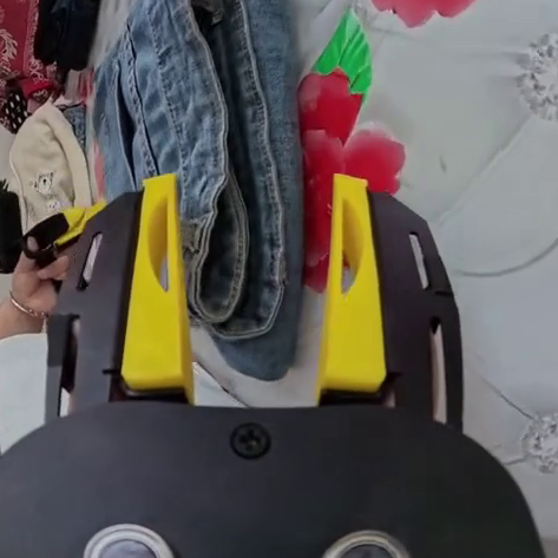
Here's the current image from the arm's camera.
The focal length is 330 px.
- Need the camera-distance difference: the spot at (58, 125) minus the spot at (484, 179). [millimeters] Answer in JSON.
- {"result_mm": 766}
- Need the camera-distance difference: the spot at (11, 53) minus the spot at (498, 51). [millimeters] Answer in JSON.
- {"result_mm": 1091}
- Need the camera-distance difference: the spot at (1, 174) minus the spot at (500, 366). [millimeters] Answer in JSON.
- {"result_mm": 1565}
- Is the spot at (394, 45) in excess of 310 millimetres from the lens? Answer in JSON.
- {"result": false}
